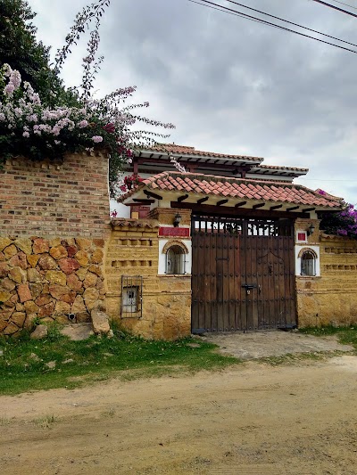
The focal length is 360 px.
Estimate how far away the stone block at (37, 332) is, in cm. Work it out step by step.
Edge pixels: (30, 334), (47, 333)
True span ≈ 27.8 cm
Span in the image = sqrt((47 - 30)^2 + (334 - 333)^2) = 17 px
Distance from the camera = focal length * true span / span in the image = 360 * 27.8 / 17 = 588.7 cm
